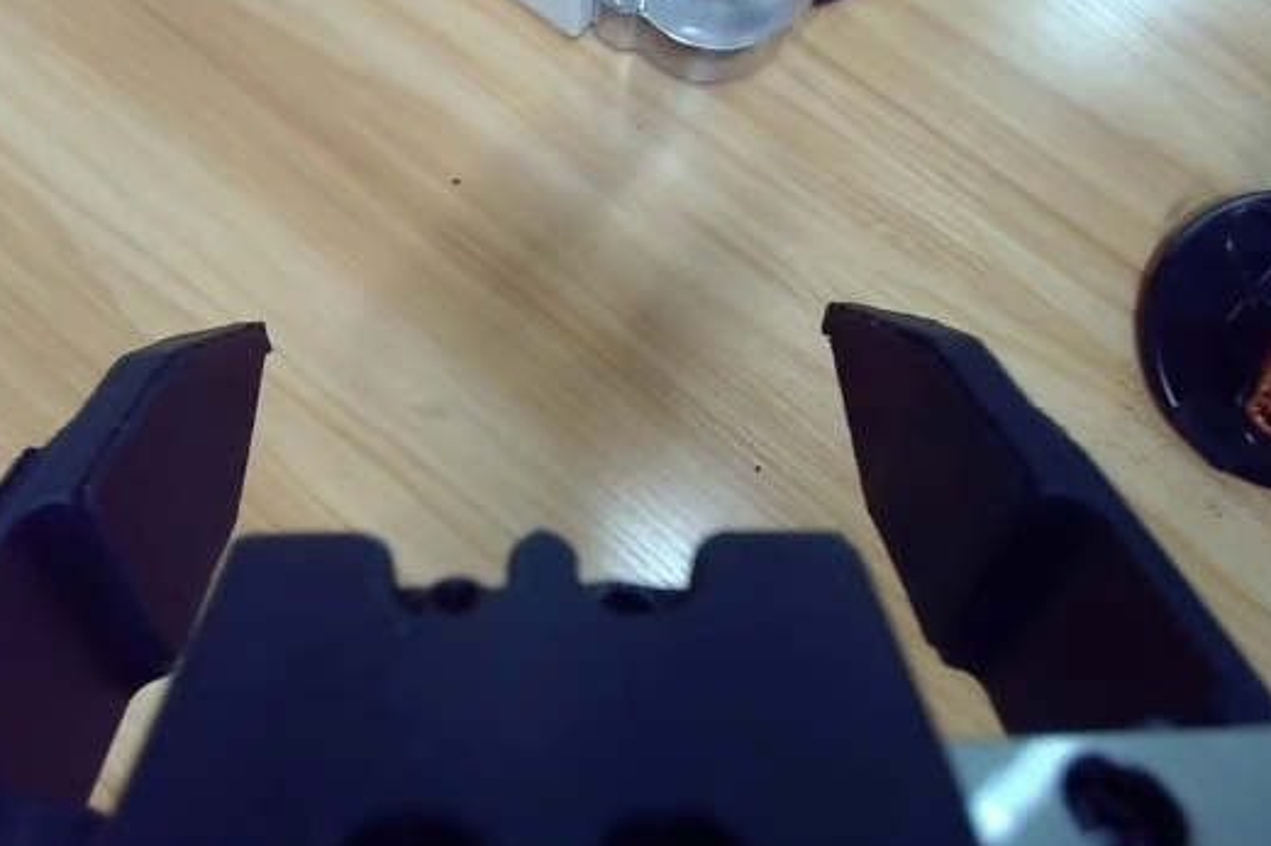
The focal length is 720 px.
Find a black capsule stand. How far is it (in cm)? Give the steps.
Position in the image: (1230, 344)
Edge pixels: (1217, 203), (1217, 466)
Size in pixels = 466 − 203 = 263 px
Physical size ≈ 9.6 cm
Distance from the camera = focal length × physical size ÷ size in pixels = 720 × 9.6 ÷ 263 = 26.3 cm
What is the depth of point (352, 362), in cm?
28.2
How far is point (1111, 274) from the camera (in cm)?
26.9
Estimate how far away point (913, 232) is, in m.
0.275
